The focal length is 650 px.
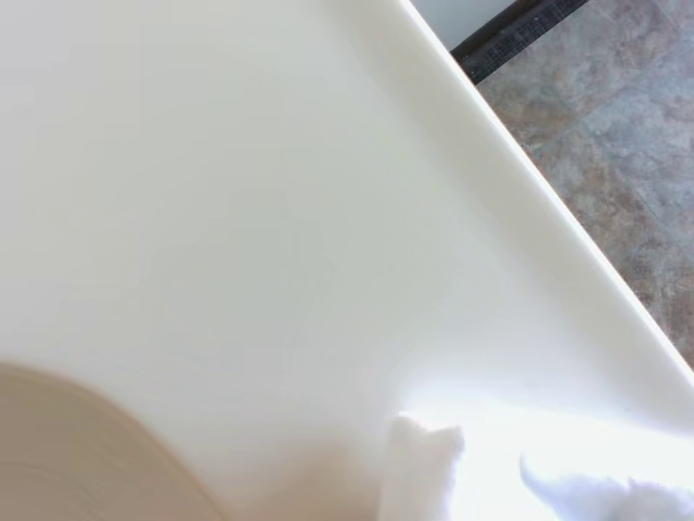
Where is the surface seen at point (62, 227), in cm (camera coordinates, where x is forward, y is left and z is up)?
(14.8, 6.6, 0.8)

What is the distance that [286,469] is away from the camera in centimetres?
14.9

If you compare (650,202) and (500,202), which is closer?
(500,202)

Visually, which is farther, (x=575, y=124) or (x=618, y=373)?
(x=575, y=124)

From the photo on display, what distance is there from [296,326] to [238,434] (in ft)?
0.092

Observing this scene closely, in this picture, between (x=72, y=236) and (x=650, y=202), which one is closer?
(x=72, y=236)

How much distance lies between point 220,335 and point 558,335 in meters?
0.078

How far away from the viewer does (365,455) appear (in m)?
0.149

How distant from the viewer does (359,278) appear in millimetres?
150

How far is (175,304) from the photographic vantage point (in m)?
0.148

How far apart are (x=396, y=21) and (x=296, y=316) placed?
0.071 meters

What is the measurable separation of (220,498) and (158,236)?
6.1 centimetres

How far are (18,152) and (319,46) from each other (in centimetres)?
7.2

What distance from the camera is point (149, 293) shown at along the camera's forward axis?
148 mm

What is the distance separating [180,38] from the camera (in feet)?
0.486

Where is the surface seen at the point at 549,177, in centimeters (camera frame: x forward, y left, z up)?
(97.9, -29.0, 13.0)

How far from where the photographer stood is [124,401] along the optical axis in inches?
5.82

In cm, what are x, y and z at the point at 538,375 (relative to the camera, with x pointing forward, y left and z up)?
(15.0, -4.2, -2.5)

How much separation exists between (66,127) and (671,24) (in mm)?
1053

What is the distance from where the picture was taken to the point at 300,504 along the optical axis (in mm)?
149

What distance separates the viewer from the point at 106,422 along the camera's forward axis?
0.148 m
